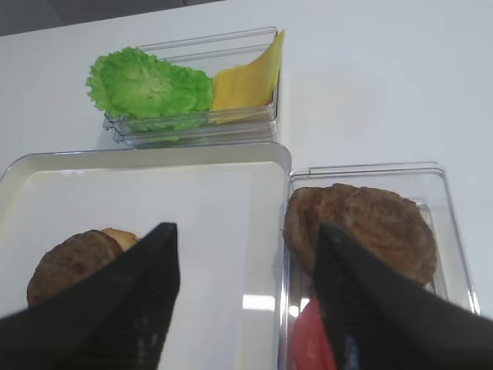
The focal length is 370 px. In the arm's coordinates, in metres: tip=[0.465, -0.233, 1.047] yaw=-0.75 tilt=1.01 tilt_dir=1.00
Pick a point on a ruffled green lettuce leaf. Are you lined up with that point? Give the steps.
Ruffled green lettuce leaf: pixel (150, 86)
Going straight down, the gripper lands at: (317, 353)
Gap right in the picture ≈ -0.171 m
Gap up in the picture ≈ 0.303 m
Picture right, in the arm's axes = (cos(yaw), sin(yaw)) = (cos(-0.75), sin(-0.75)) = (0.732, -0.682)
Picture up, in the arm's axes = (-sin(yaw), cos(yaw)) = (0.682, 0.732)
Move = gap right * picture right + gap up * picture up = -0.171 * (0.732, -0.682) + 0.303 * (0.682, 0.732) = (0.081, 0.338) m
Goal = tip + move = (0.465, -0.233) + (0.081, 0.338) = (0.546, 0.105) m
Distance to move = sqrt(0.081^2 + 0.338^2) = 0.348 m
Lined up (within 0.02 m)? 0.348 >= 0.02, so no
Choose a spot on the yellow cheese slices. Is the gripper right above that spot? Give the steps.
Yellow cheese slices: pixel (250, 81)
Going straight down, the gripper lands at: (317, 353)
Gap right in the picture ≈ -0.048 m
Gap up in the picture ≈ 0.295 m
Picture right, in the arm's axes = (cos(yaw), sin(yaw)) = (cos(-0.75), sin(-0.75)) = (0.732, -0.682)
Picture up, in the arm's axes = (-sin(yaw), cos(yaw)) = (0.682, 0.732)
Move = gap right * picture right + gap up * picture up = -0.048 * (0.732, -0.682) + 0.295 * (0.682, 0.732) = (0.166, 0.249) m
Goal = tip + move = (0.465, -0.233) + (0.166, 0.249) = (0.631, 0.016) m
Distance to move = sqrt(0.166^2 + 0.249^2) = 0.299 m
Lined up (within 0.02 m)? 0.299 >= 0.02, so no
